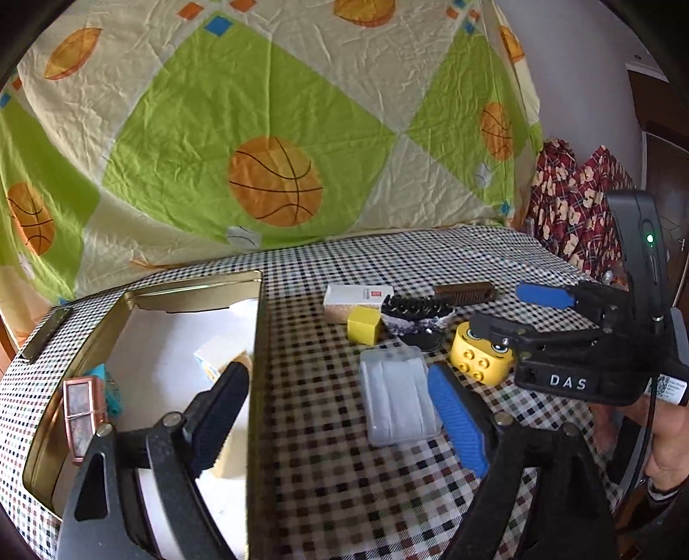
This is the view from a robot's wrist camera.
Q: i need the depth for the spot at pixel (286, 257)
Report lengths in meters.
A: About 0.445m
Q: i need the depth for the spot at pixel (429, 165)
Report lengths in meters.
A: About 0.465m
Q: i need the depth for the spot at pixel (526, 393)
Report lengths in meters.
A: About 0.175m
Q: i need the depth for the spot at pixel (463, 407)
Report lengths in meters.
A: About 0.079m
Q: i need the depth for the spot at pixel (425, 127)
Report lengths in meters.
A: About 0.422m
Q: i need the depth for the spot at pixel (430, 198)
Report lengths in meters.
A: About 0.502m
